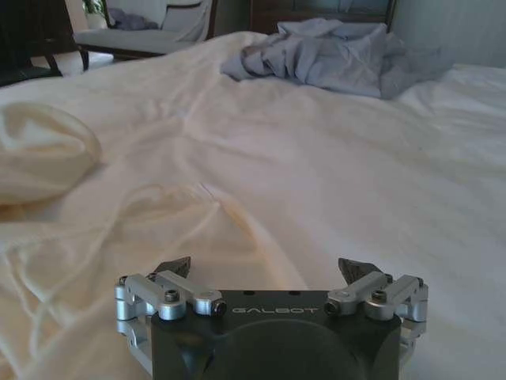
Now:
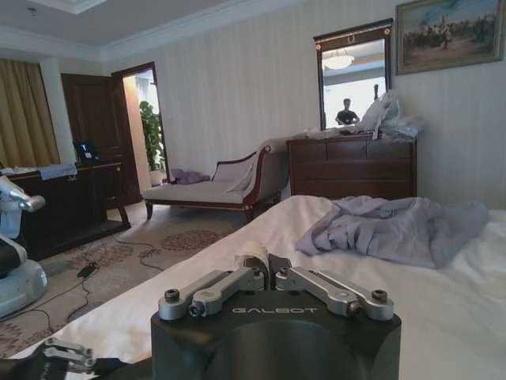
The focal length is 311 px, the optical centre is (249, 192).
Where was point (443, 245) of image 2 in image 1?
[395, 78]
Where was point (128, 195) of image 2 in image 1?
[57, 39]
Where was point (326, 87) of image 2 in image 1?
out of view
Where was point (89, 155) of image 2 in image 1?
out of view
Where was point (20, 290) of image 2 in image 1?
out of view
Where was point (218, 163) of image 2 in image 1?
[168, 7]
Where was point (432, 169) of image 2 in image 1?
[406, 38]
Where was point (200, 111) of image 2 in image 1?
out of view
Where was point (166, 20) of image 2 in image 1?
out of view
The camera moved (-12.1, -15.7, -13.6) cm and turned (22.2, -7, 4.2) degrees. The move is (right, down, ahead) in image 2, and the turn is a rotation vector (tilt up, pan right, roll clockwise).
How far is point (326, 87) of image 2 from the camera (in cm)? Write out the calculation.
Same point in image 1: out of view, so can't triangulate
Depth ≈ 324.9 cm
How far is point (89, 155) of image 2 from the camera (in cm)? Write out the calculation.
Same point in image 1: out of view, so can't triangulate
Depth ≈ 329.0 cm
